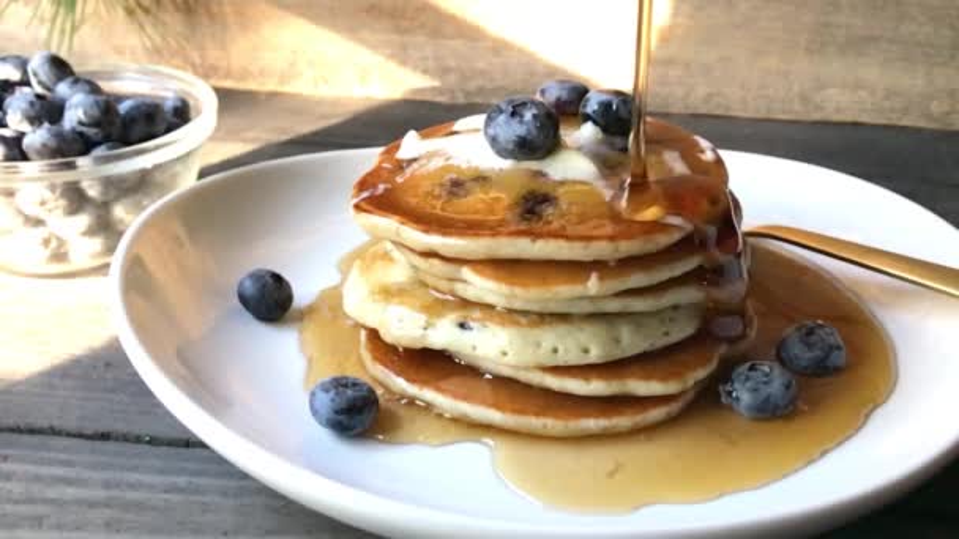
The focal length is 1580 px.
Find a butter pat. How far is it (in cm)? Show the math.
Position in the image: (488, 159)
Opposite edges: (401, 141), (598, 170)
Size in the image = √((598 − 401)² + (170 − 141)²) = 199 px
True size ≈ 4.6 cm
Depth = focal length × true size ÷ size in the image = 1580 × 4.6 ÷ 199 = 36.5 cm
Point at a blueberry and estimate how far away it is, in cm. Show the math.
Position in the image: (761, 390)
Opposite edges: (720, 388), (797, 391)
Size in the image = √((797 − 720)² + (391 − 388)²) = 77 px
True size ≈ 1.6 cm
Depth = focal length × true size ÷ size in the image = 1580 × 1.6 ÷ 77 = 32.8 cm
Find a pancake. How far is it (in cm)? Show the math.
Position in the image: (529, 197)
Opposite edges: (352, 207), (724, 191)
Size in the image = √((724 − 352)² + (207 − 191)²) = 372 px
True size ≈ 8.1 cm
Depth = focal length × true size ÷ size in the image = 1580 × 8.1 ÷ 372 = 34.4 cm
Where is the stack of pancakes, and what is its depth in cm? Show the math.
Position in the image: (546, 281)
Opposite edges: (350, 271), (742, 293)
Size in the image = √((742 − 350)² + (293 − 271)²) = 393 px
True size ≈ 8.5 cm
Depth = focal length × true size ÷ size in the image = 1580 × 8.5 ÷ 393 = 34.2 cm
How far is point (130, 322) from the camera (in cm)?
34.4
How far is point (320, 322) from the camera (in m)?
0.38
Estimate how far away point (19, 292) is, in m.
0.40
